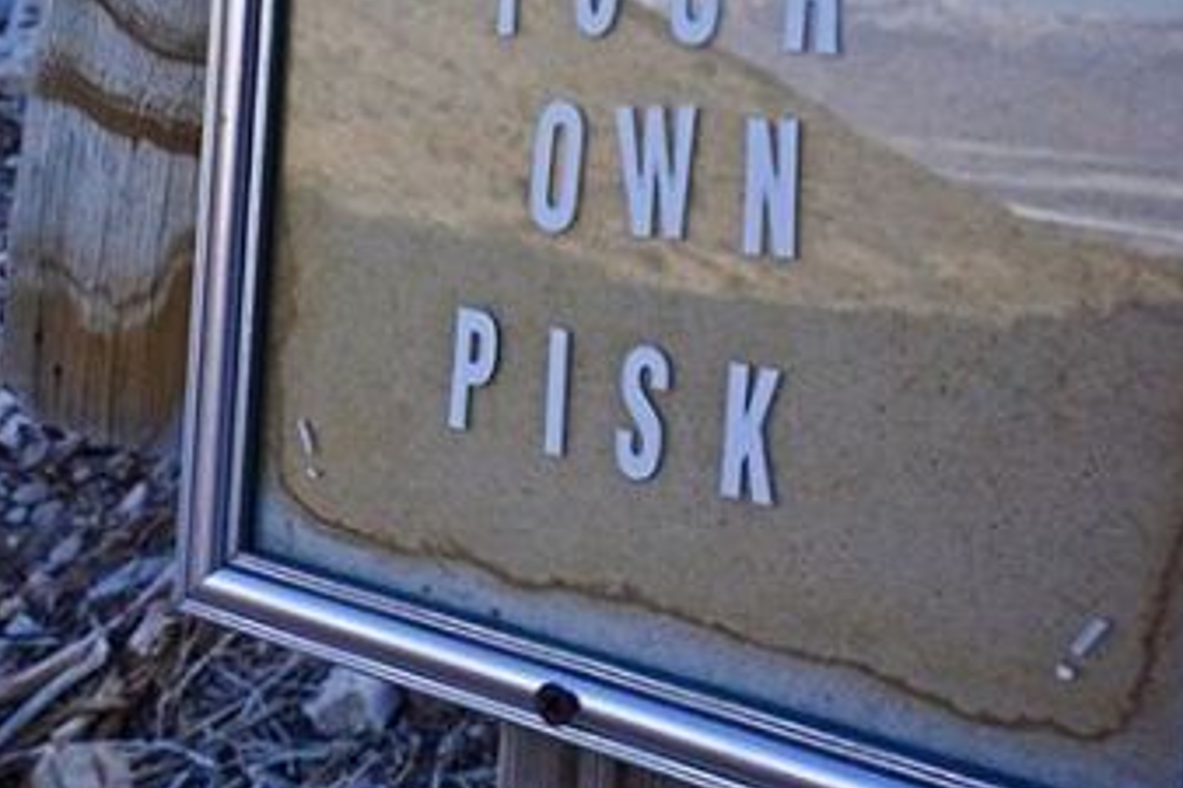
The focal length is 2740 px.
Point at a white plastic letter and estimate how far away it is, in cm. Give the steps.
Location: (642, 415)
Opposite edges: (638, 478), (649, 348)
Apparent span = √((649 − 638)² + (478 − 348)²) = 130 px
Physical span ≈ 4.3 cm
Depth = focal length × physical span ÷ apparent span = 2740 × 4.3 ÷ 130 = 90.6 cm
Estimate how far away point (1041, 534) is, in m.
0.84
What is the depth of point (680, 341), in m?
0.90
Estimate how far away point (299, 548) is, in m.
0.99
